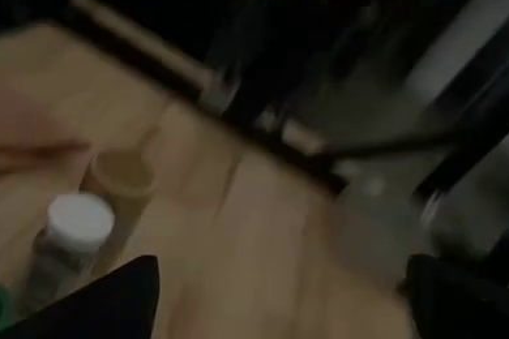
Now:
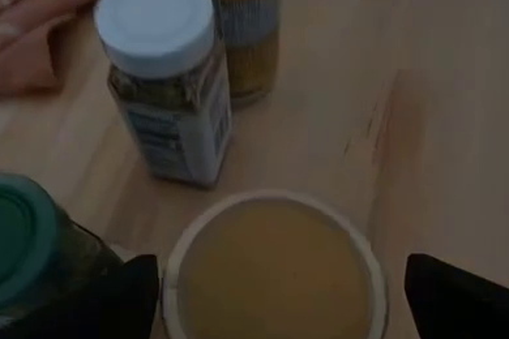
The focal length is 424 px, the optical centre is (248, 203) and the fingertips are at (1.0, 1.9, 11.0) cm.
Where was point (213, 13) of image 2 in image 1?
[112, 227]
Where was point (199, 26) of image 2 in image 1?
[104, 232]
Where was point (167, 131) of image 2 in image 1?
[54, 278]
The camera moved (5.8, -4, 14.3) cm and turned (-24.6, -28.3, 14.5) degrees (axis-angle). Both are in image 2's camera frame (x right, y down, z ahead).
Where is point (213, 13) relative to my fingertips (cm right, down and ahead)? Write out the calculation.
In image 1: (112, 227)
Lens distortion: small
Without the rotation = (112, 227) rotated by (24.6, 28.3, -14.5) degrees = (312, 45)
Parallax in x = 312 - 213 = 99 px
Pixels from centre = 312 - 248 = 64 px
Depth = (focal length × move right - pixels from centre × move ahead) / parallax = (424 × 5.8 - 64 × 14.3) / 99 = (2459.2 - 915.2) / 99 = 1544 / 99 = 15.6 cm
Right of the camera = (x - centre x) × depth / focal length = (213 - 248) × 15.6 / 424 = -1.3 cm
Down from the camera = (y - centre y) × depth / focal length = (13 - 203) × 15.6 / 424 = -7.0 cm
From the fingertips = (right, down, depth) - fingertips = (-1.3, -7.0, 15.6) - (1.0, 1.9, 11.0) = (-2.3, -8.9, 4.6) cm
Between the fingers? no
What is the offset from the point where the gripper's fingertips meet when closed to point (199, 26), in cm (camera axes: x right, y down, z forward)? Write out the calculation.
In image 1: (104, 232)
Lens distortion: small
Without the rotation = (104, 232) rotated by (24.6, 28.3, -14.5) degrees = (306, 53)
Parallax in x = 306 - 199 = 107 px
Pixels from centre = 306 - 248 = 58 px
Depth = (focal length × move right - pixels from centre × move ahead) / parallax = (424 × 5.8 - 58 × 14.3) / 107 = (2459.2 - 829.4) / 107 = 1629.8 / 107 = 15.2 cm
Right of the camera = (x - centre x) × depth / focal length = (199 - 248) × 15.2 / 424 = -1.8 cm
Down from the camera = (y - centre y) × depth / focal length = (26 - 203) × 15.2 / 424 = -6.3 cm
From the fingertips = (right, down, depth) - fingertips = (-1.8, -6.3, 15.2) - (1.0, 1.9, 11.0) = (-2.8, -8.2, 4.2) cm
Between the fingers? no
